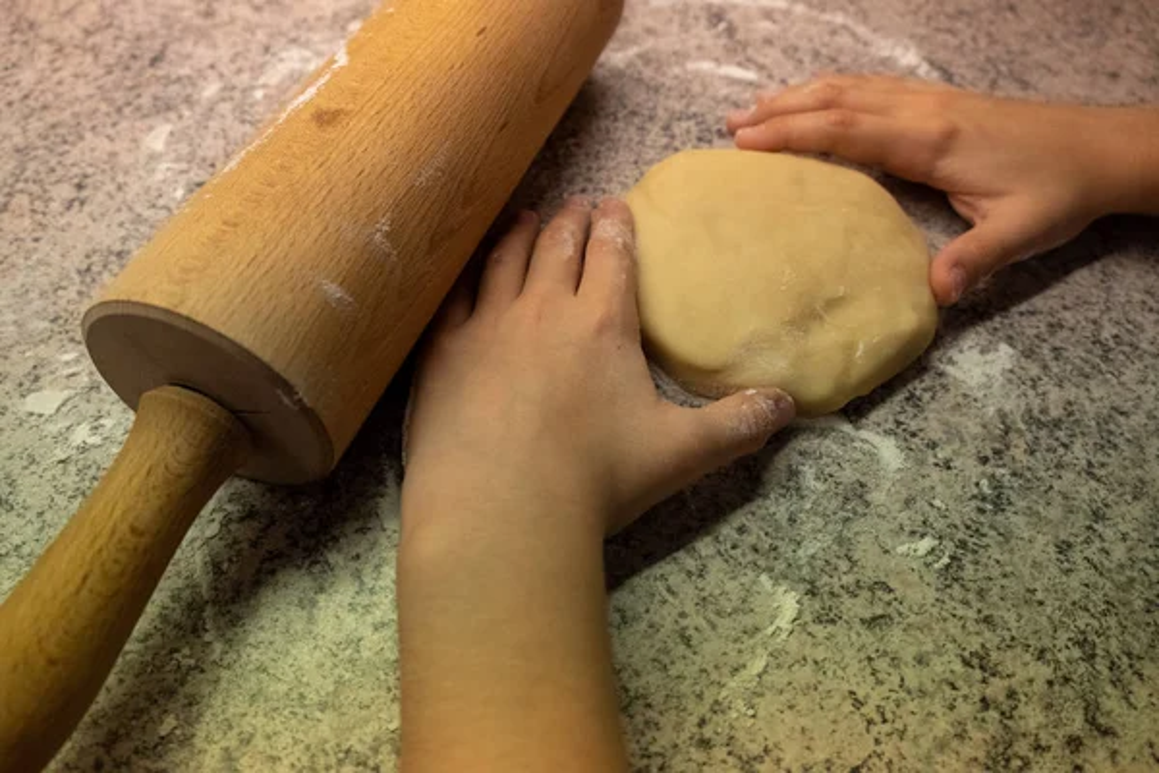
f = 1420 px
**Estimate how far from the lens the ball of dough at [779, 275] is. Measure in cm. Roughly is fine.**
Approx. 44 cm.

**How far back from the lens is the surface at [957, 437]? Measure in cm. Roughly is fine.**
Approx. 46 cm.

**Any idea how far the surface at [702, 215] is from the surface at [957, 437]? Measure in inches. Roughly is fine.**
Approx. 4 in.

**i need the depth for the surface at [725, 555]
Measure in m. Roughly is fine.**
Approx. 0.43 m.

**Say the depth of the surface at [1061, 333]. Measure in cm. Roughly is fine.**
Approx. 49 cm.

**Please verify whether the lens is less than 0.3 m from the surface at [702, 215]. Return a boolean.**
False

